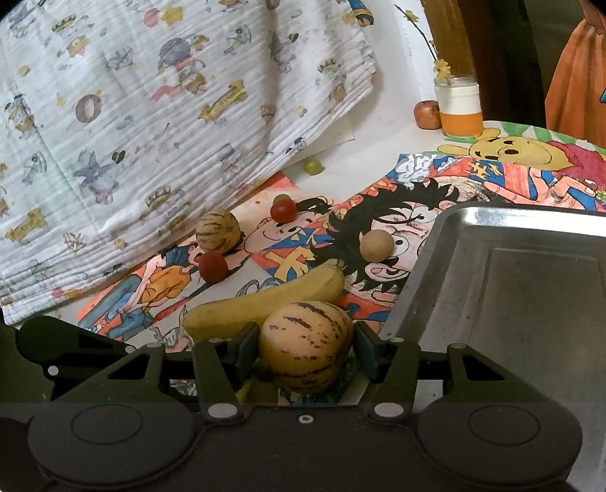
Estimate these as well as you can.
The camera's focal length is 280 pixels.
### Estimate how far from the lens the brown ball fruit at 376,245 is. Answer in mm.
~218 millimetres

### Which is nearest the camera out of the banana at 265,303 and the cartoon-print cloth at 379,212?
the banana

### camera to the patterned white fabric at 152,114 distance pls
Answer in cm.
~26 centimetres

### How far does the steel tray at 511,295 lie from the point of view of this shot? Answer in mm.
~153 millimetres

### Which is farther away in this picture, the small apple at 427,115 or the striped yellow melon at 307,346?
the small apple

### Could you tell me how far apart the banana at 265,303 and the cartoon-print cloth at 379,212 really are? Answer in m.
~0.17 metres

